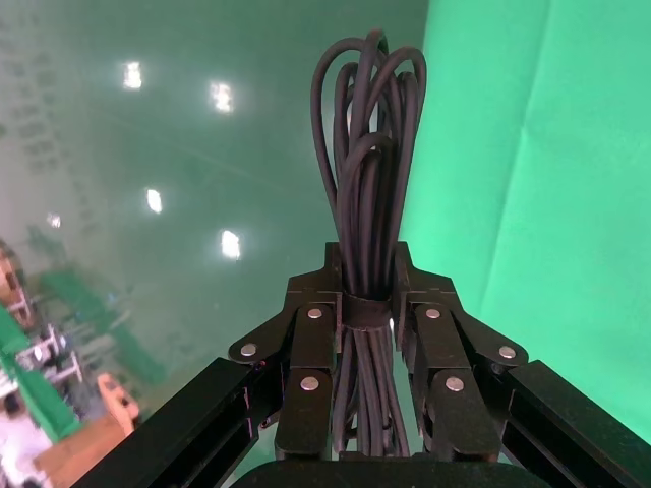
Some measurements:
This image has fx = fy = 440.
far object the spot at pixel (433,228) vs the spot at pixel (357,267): the spot at pixel (433,228)
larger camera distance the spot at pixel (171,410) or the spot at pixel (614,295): the spot at pixel (614,295)
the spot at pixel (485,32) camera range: 38.9 centimeters
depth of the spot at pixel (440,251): 49.9 centimeters
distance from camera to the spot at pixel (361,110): 13.9 centimeters
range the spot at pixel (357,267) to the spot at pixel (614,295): 35.8 centimeters
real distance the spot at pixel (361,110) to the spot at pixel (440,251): 38.2 centimeters
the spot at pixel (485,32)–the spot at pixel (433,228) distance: 20.2 centimeters
